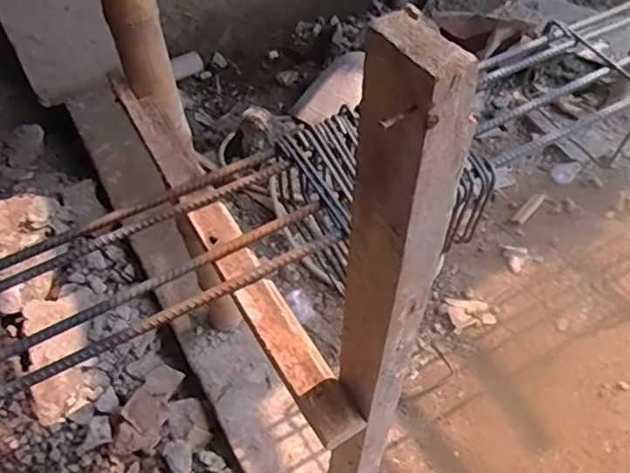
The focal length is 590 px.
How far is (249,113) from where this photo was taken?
221.5 cm

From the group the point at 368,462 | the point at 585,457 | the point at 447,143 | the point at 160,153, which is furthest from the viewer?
the point at 585,457

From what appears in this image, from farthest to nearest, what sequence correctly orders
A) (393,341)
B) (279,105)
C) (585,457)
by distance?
(279,105), (585,457), (393,341)

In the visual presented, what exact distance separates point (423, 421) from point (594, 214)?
91.0 cm

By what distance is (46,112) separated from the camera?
2.085m

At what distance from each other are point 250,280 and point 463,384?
3.293 ft

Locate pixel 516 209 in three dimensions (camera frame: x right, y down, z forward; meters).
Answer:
(0.650, -0.086, 1.901)

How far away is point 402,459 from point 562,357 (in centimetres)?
51.7

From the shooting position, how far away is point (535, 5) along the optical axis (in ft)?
8.319

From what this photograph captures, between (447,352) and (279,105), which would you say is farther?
(279,105)

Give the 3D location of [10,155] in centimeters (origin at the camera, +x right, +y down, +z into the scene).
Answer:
(-112.0, -29.6, 215.9)

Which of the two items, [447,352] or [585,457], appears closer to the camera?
[585,457]

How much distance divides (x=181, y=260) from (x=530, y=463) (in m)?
1.145

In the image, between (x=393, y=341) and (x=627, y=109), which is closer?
(x=393, y=341)

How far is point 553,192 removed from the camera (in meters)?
1.959

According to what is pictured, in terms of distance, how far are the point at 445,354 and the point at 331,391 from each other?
102.4 centimetres

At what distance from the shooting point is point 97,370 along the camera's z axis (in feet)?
5.297

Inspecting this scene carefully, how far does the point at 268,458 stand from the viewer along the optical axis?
1.415 meters

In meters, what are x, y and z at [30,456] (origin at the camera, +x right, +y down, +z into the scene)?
(-0.728, 0.563, 1.502)

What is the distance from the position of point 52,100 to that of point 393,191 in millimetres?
2052

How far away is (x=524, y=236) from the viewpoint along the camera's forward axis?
1.832 metres

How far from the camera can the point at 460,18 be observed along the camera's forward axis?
246.4 cm

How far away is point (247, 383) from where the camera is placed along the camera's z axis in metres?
1.516
